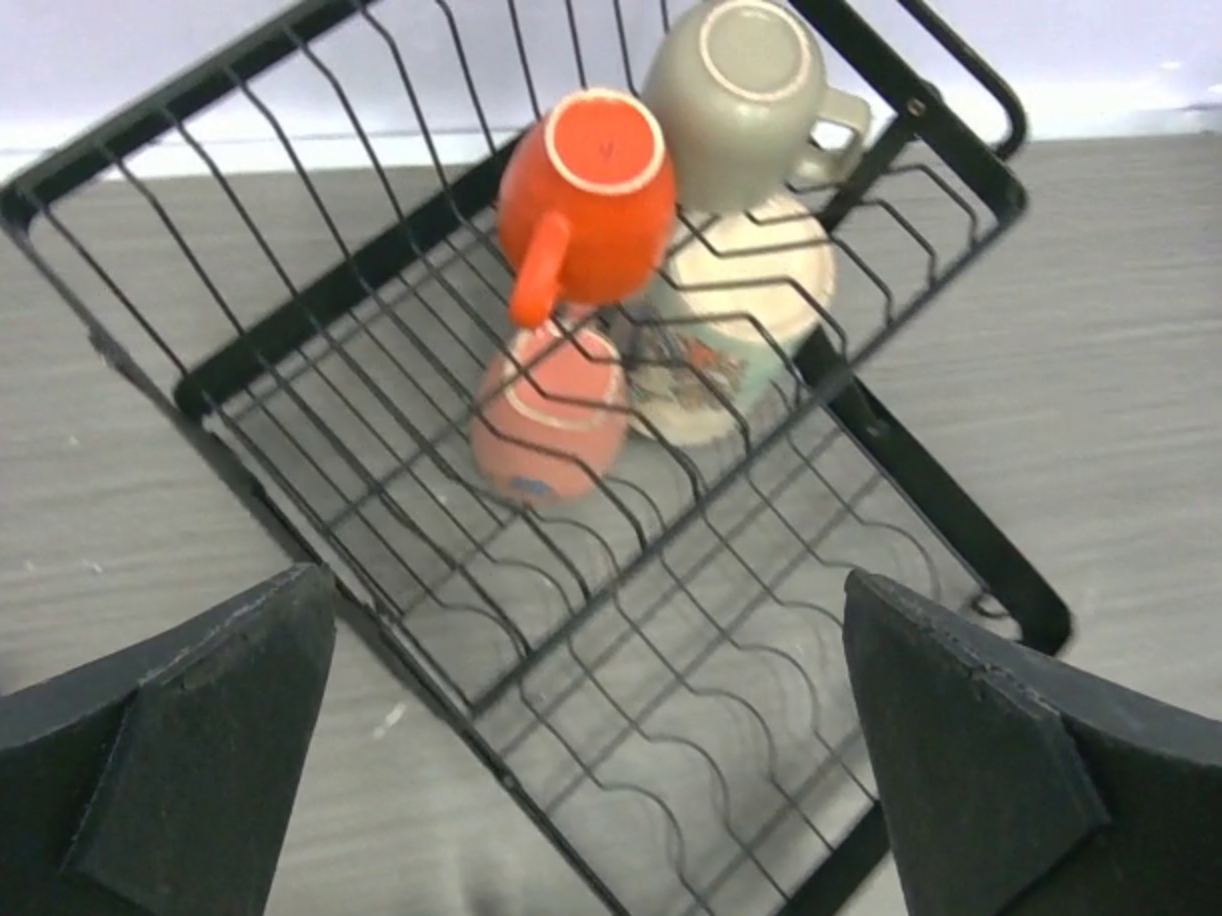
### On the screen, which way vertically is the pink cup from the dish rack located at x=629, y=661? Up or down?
Up

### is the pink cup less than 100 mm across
Yes

